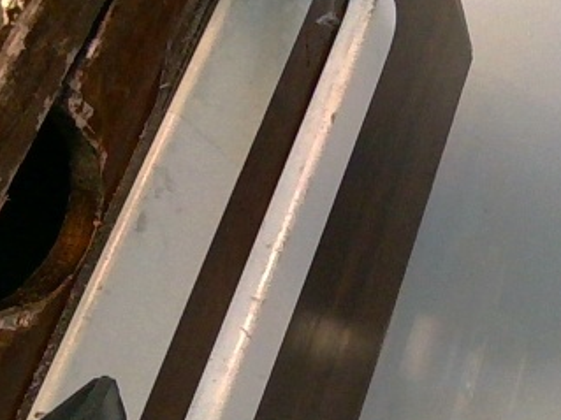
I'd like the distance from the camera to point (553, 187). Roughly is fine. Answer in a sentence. It's about 30cm away.
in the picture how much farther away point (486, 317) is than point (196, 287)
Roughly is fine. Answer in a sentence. That's about 13cm.
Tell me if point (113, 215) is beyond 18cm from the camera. no
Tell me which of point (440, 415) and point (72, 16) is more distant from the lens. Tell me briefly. Farther: point (440, 415)
